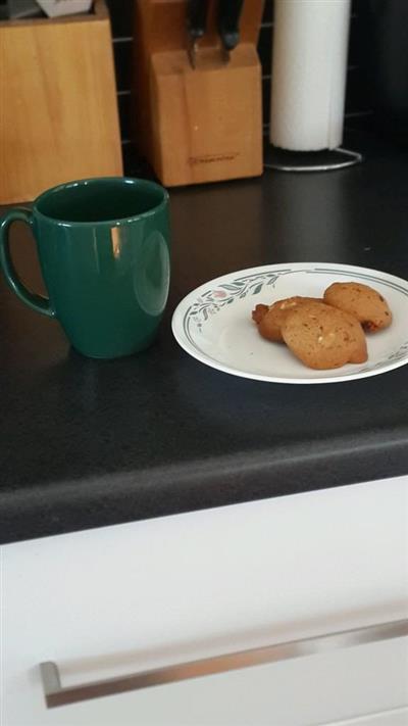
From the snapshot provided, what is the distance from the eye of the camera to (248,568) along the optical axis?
0.56 metres

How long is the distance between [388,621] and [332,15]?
0.69 meters

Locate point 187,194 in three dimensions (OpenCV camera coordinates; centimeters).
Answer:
(-2, -20, 98)

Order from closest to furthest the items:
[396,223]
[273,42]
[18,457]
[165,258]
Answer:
[18,457] < [165,258] < [396,223] < [273,42]

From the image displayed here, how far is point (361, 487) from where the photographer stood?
1.81 ft

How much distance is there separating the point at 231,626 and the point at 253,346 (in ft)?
0.67

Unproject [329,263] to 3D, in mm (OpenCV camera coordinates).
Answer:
(112, -88, 725)

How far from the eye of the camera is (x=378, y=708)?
690 millimetres

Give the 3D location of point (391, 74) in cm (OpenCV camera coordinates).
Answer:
(22, -34, 97)

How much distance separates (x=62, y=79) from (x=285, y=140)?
31 centimetres

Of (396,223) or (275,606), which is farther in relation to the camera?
(396,223)

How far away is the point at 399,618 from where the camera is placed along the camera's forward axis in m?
0.63

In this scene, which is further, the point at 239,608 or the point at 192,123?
the point at 192,123

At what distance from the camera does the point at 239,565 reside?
0.56 metres

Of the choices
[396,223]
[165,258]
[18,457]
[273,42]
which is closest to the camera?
[18,457]

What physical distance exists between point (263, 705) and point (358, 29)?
880mm

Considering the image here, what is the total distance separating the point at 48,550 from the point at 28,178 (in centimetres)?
53

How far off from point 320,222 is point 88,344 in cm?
36

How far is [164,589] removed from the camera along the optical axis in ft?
1.83

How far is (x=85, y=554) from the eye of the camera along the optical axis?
0.53 meters

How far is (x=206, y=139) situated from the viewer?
96 centimetres

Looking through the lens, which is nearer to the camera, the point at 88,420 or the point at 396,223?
the point at 88,420

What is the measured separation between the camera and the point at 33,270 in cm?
80
